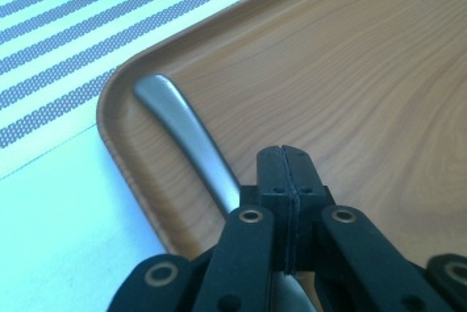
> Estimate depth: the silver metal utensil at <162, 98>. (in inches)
about 5.1 inches
